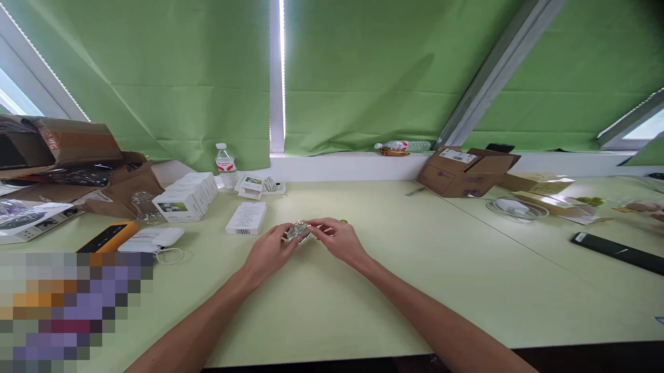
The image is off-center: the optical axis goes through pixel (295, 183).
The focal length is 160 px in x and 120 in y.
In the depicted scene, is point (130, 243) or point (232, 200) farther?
point (232, 200)

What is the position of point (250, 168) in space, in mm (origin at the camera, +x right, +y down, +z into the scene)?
(-175, -78, 634)

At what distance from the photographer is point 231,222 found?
41.0cm

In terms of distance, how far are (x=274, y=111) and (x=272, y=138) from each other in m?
0.124

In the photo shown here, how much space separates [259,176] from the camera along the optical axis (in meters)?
0.642

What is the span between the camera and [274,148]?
66.3 cm

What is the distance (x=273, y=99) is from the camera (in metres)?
0.531

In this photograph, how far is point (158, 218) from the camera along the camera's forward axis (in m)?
0.449

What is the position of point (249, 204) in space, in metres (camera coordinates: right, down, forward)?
(-0.140, 0.086, 0.492)

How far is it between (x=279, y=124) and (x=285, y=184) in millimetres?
297

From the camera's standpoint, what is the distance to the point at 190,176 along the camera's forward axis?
1.719 ft

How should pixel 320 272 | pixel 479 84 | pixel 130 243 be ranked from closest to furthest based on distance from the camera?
pixel 320 272 < pixel 130 243 < pixel 479 84

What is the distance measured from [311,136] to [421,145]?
46.5cm

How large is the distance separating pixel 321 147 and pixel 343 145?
0.096 metres

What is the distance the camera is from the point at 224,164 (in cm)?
56.7

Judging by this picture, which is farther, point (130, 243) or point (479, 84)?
point (479, 84)

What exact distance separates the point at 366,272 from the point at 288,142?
59.9 centimetres

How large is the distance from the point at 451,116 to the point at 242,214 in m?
0.916

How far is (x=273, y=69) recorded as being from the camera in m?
0.478

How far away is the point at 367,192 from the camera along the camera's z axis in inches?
23.88

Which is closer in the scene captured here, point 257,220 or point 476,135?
point 257,220

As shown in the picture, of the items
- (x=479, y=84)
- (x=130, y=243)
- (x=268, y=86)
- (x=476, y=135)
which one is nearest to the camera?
(x=130, y=243)

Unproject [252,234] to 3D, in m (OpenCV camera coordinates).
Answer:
(-0.105, 0.168, 0.400)
